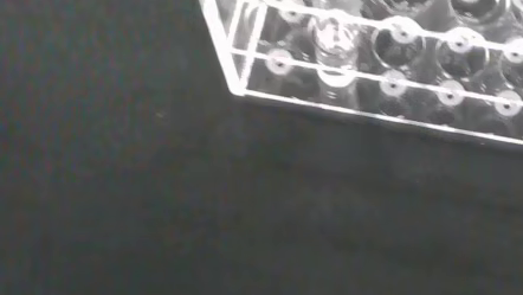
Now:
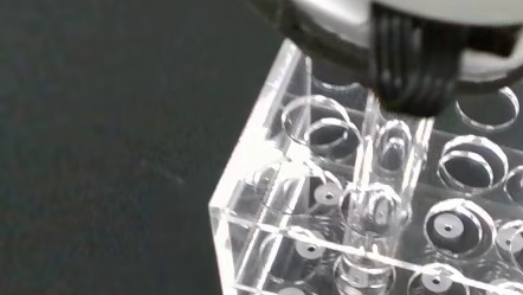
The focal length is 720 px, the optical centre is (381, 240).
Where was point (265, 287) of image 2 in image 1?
[257, 50]
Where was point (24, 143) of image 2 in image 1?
out of view
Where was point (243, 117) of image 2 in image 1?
out of view
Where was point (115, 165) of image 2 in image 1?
out of view
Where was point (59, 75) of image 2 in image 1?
out of view
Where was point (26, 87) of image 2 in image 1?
out of view
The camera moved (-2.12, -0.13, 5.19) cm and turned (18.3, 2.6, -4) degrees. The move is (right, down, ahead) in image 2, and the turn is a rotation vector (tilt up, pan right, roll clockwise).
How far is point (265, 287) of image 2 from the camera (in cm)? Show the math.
In image 1: (257, 50)
Lens distortion: small
With the camera's turn undone = (257, 50) rotated by (-18.3, -2.6, 4) degrees = (233, 274)
Shift in x = 233 - 265 = -32 px
Pixels from centre = 233 - 381 = -148 px
Depth = (focal length * move right - pixels from centre * move ahead) / shift = (720 * (-2.12) - (-148) * 5.19) / (-32) = (-1526.4 - (-768.12)) / (-32) = -758.28 / (-32) = 23.7 cm
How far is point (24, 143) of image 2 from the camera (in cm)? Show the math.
In image 1: out of view, so can't triangulate
Estimated depth ~ 28.6 cm
